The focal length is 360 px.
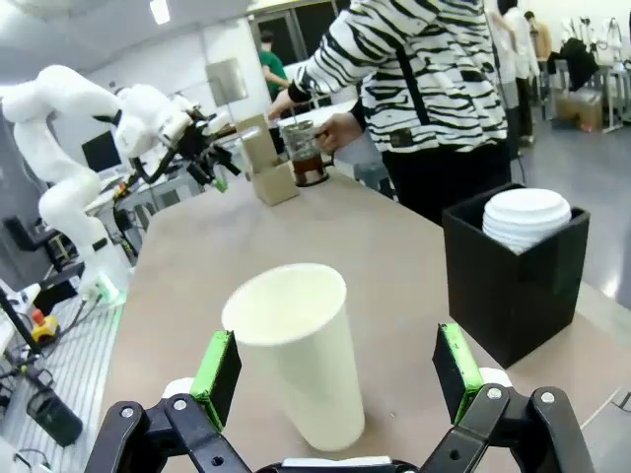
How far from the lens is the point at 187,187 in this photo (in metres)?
2.597

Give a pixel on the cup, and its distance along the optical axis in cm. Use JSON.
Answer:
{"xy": [296, 346], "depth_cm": 21.1}

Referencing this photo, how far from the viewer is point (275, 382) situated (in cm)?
23.7

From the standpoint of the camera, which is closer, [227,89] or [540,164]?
[540,164]

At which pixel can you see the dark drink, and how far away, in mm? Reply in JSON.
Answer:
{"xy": [308, 169], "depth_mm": 972}

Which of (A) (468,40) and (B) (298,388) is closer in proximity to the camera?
(B) (298,388)

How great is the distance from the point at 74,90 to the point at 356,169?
6.921ft

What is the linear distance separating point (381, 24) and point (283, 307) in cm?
54.4

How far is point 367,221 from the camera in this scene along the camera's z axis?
2.276 ft

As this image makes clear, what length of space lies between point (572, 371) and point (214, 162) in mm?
818

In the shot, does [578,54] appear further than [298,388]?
Yes

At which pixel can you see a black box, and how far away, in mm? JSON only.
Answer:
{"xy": [513, 286], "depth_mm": 266}

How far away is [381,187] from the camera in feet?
8.535

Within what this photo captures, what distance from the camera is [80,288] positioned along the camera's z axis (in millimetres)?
952

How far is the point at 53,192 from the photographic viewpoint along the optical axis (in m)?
0.803

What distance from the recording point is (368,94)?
75.0 cm

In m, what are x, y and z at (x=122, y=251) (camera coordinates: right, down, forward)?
(-1.455, 0.056, 2.446)

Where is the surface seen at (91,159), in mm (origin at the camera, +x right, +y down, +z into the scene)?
(-2163, -821, 2925)

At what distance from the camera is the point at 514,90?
2704 millimetres

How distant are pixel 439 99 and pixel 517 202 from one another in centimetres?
40.7
